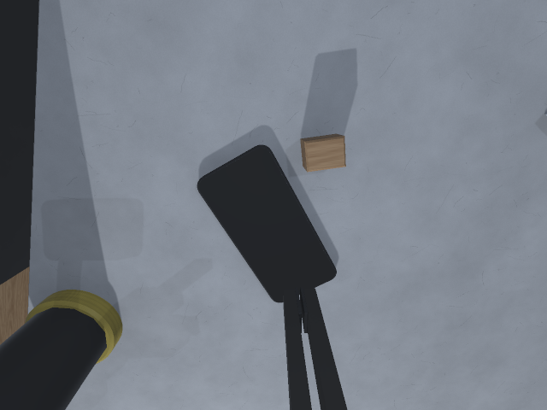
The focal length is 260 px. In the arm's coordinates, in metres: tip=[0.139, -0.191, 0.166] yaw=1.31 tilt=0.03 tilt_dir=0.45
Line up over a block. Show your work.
Block: pixel (323, 152)
Spot straight below the gripper: (281, 202)
Error right in the picture ≈ 0.033 m
Error up in the picture ≈ 0.048 m
Picture right, in the arm's axes = (cos(yaw), sin(yaw)) = (cos(1.31), sin(1.31)) = (0.258, 0.966)
Picture up, in the arm's axes = (-sin(yaw), cos(yaw)) = (-0.966, 0.258)
Move = error right × picture right + error up × picture up = 0.033 × (0.258, 0.966) + 0.048 × (-0.966, 0.258) = (-0.038, 0.044) m
New position = tip + move = (0.139, -0.191) + (-0.038, 0.044) = (0.101, -0.147) m
Length of the move = √((-0.038)² + 0.044²) = 0.058 m
Lined up before moving (within 0.02 m)? 0.058 ≥ 0.02, so no
